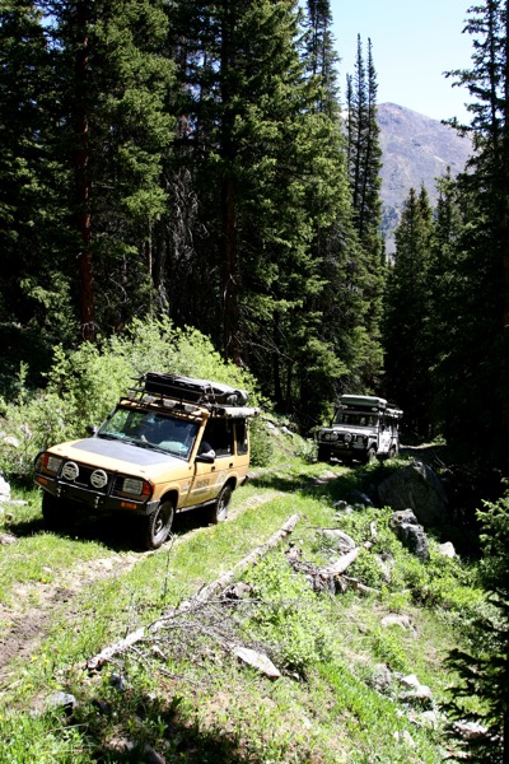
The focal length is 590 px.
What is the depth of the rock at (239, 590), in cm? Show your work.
Edges: (222, 595), (252, 588)
Physical size: about 37.4 cm
Apparent size = sqrt((252 - 222)^2 + (595 - 588)^2) = 31 px
Depth = focal length * physical size / apparent size = 590 * 37.4 / 31 = 711.8 cm
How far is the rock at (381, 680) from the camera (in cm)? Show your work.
Edges: (383, 663), (383, 693)
Physical size: about 36.3 cm
Apparent size = 693 - 663 = 30 px
Depth = focal length * physical size / apparent size = 590 * 36.3 / 30 = 713.9 cm
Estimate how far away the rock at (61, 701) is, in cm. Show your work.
Edges: (47, 702), (76, 702)
Physical size: about 21.3 cm
Apparent size = 76 - 47 = 29 px
Depth = focal length * physical size / apparent size = 590 * 21.3 / 29 = 433.3 cm
